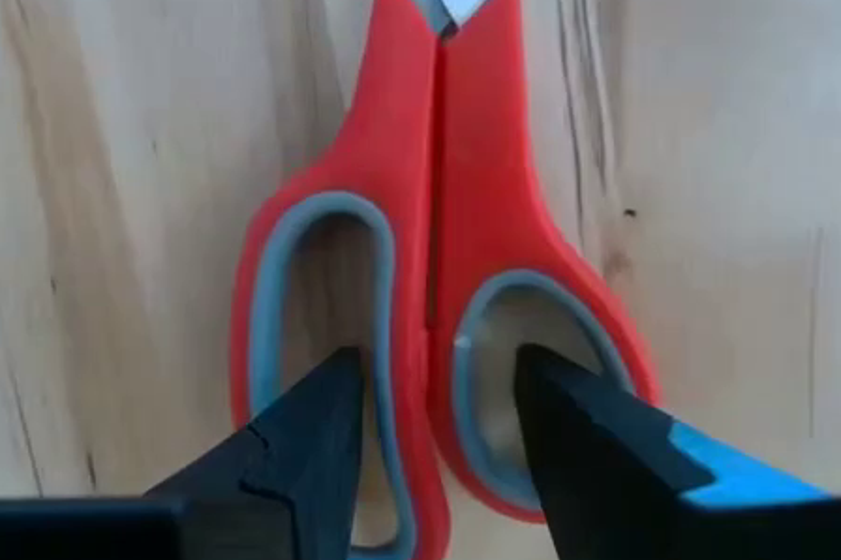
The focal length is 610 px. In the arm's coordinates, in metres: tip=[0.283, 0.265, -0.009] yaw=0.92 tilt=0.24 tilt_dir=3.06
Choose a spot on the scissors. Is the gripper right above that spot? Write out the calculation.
Scissors: pixel (425, 170)
Where the gripper would land: (449, 371)
Error right in the image ≈ -0.004 m
Error up in the image ≈ 0.036 m
Image right, in the arm's axes = (cos(yaw), sin(yaw)) = (cos(0.92), sin(0.92)) = (0.606, 0.796)
Image up, in the arm's axes = (-sin(yaw), cos(yaw)) = (-0.796, 0.606)
Move = error right · image right + error up · image up = -0.004 · (0.606, 0.796) + 0.036 · (-0.796, 0.606) = (-0.031, 0.019) m
New position = tip + move = (0.283, 0.265) + (-0.031, 0.019) = (0.252, 0.284) m
Distance to move = √((-0.031)² + 0.019²) = 0.036 m
Lined up (within 0.02 m)? 0.036 ≥ 0.02, so no
